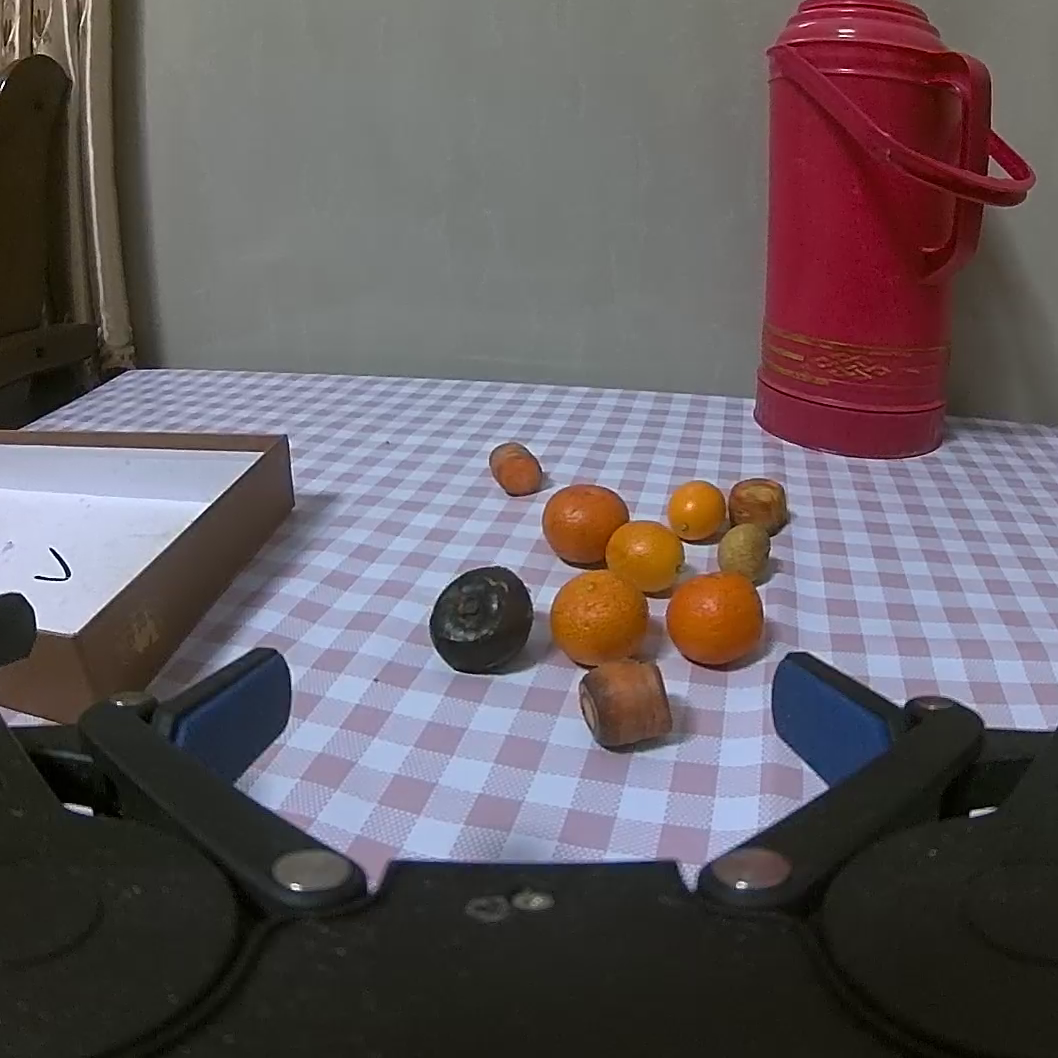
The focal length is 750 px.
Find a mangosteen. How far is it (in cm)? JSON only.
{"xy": [482, 616], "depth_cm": 28.3}
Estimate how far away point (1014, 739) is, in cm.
7.9
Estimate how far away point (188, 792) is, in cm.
6.6
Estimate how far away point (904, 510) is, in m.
0.41
